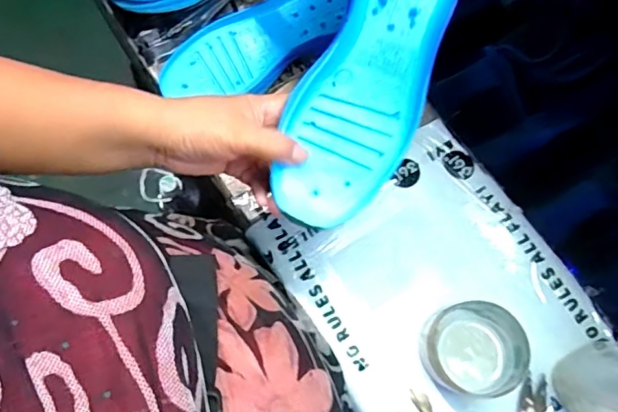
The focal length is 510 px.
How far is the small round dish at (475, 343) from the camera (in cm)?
46.7
